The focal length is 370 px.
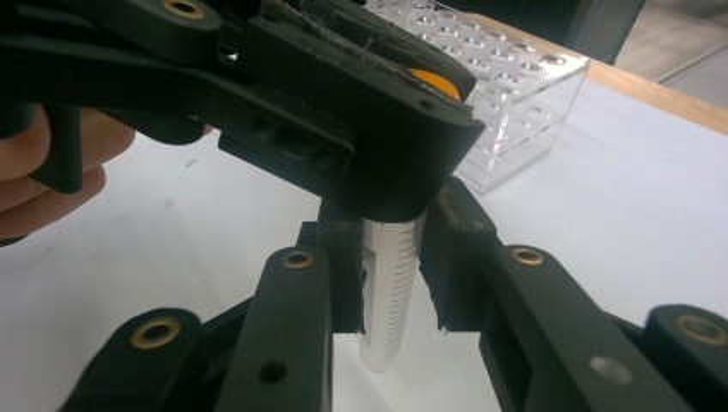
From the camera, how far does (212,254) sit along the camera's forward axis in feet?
0.698

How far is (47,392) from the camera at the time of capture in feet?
0.525

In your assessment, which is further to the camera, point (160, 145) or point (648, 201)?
point (160, 145)

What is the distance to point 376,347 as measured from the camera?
0.413 feet

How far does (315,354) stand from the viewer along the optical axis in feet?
0.164

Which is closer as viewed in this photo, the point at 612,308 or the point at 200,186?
the point at 612,308

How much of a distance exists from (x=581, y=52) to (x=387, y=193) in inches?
66.98

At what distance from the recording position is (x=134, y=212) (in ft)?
0.768

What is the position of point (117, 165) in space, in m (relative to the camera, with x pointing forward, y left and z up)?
(0.264, 0.175, 0.029)

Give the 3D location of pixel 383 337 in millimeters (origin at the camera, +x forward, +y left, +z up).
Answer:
(119, -6, -42)

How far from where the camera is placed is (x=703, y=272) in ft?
0.692

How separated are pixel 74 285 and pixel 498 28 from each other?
1.789ft

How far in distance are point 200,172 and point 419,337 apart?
0.185 metres

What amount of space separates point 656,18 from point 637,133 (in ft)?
9.824

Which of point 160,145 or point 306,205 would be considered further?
point 160,145

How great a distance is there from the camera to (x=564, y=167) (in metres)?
0.274

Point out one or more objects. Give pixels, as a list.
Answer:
- clear graduated tube (394, 290)

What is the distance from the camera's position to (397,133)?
8.9cm
